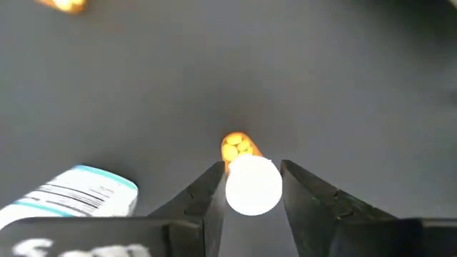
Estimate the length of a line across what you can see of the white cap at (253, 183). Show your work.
Real size ≈ 2.6 cm
Edge pixels: (253, 155), (253, 215)
Size in pixels = 215 - 155 = 60 px
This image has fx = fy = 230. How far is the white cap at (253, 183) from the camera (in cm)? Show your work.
Distance = focal length * real size / size in pixels = 230 * 2.6 / 60 = 10.0 cm
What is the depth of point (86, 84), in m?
0.16
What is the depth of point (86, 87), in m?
0.16
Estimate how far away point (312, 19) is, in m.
0.15
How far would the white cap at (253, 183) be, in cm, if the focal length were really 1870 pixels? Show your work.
Distance = focal length * real size / size in pixels = 1870 * 2.6 / 60 = 81.0 cm
